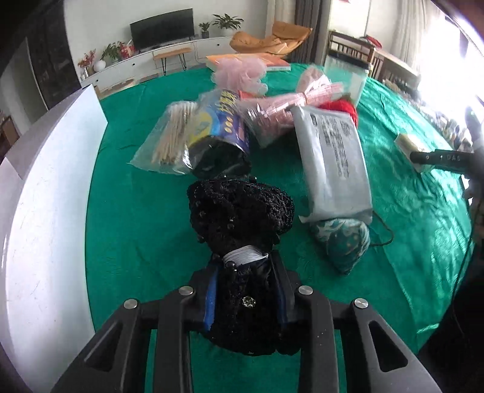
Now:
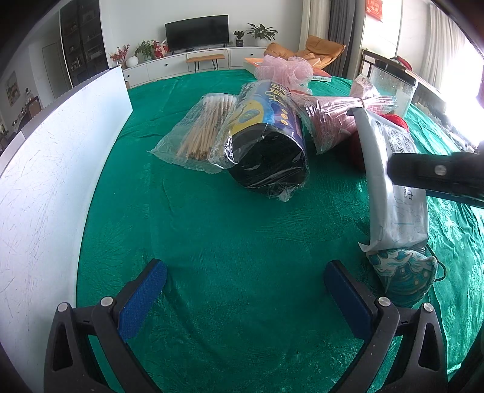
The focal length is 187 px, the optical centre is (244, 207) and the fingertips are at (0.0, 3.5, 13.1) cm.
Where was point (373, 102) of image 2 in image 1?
[318, 93]
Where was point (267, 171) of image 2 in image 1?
[219, 169]
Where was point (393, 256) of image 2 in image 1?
[329, 224]
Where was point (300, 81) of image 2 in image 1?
[253, 79]
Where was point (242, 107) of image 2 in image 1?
[197, 118]
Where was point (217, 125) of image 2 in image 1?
[181, 132]
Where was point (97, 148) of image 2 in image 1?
[83, 165]
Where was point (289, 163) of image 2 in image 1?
[235, 161]
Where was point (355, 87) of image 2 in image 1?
[302, 80]
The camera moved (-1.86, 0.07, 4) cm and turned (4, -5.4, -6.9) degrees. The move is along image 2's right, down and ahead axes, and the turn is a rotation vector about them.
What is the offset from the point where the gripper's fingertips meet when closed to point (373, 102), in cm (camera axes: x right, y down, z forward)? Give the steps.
In image 1: (318, 93)
Lens distortion: too large to triangulate
Depth ≈ 14.6 cm
Right of the camera ≈ 14.4 cm
Down from the camera ≈ -11.8 cm
Offset = (right, down, depth) - fingertips = (14.4, -11.8, 14.6) - (0.0, 3.5, 13.1) = (14.4, -15.3, 1.5) cm
If I closed now, would that point be between the fingertips? no
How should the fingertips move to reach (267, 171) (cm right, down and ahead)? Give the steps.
In image 1: (219, 169)
Lens distortion: small
Corrected for the turn = (219, 169) rotated by (-4, 5.4, 6.9) degrees = (241, 181)
Shift in x = 241 - 267 = -26 px
Pixels from centre = 241 - 244 = -3 px
Depth = (focal length · move right - pixels from centre · move ahead) / shift = (187 · (-1.86) - (-3) · 4) / (-26) = (-347.82 - (-12)) / (-26) = -335.82 / (-26) = 12.9 cm
Right of the camera = (x - centre x) · depth / focal length = (267 - 244) · 12.9 / 187 = 1.6 cm
Down from the camera = (y - centre y) · depth / focal length = (171 - 207) · 12.9 / 187 = -2.5 cm
Offset = (right, down, depth) - fingertips = (1.6, -2.5, 12.9) - (0.0, 3.5, 13.1) = (1.6, -6.0, -0.2) cm
If I closed now, would that point be between the fingertips? no
